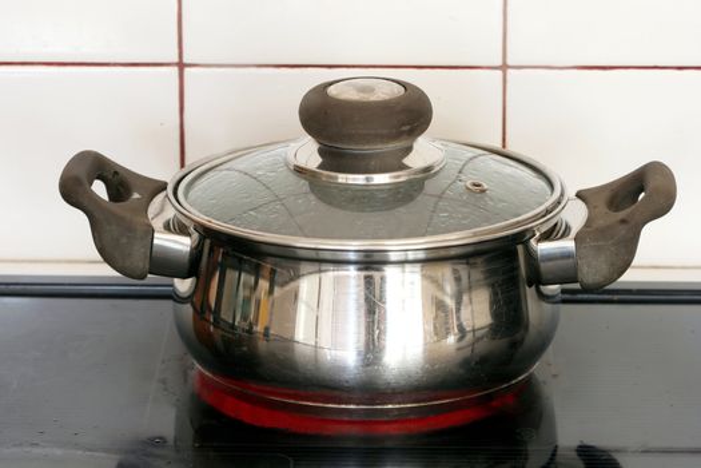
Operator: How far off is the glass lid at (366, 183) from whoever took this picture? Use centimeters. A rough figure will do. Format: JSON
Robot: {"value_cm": 86}
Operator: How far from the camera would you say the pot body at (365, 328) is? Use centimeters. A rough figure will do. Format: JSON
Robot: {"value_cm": 81}
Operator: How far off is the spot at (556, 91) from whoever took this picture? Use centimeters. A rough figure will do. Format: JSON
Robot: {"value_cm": 105}
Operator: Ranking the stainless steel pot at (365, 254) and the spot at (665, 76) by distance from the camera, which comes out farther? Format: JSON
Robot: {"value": "spot at (665, 76)"}
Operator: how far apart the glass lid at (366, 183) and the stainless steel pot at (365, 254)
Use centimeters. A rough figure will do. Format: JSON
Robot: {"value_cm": 7}
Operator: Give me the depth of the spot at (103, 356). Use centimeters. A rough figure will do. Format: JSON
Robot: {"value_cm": 95}
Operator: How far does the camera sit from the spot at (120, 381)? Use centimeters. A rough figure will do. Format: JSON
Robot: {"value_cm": 92}
